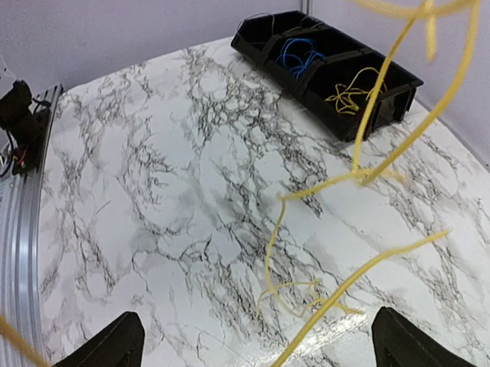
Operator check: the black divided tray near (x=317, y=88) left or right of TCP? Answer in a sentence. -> Compared with the jaws, the black divided tray near (x=317, y=88) is off to the right.
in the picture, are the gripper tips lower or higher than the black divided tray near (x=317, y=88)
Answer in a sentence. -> In the picture, the gripper tips appear lower than the black divided tray near (x=317, y=88).
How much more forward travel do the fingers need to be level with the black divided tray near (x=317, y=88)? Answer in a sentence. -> The approach depth from the fingertips to the black divided tray near (x=317, y=88) is about 415 mm.
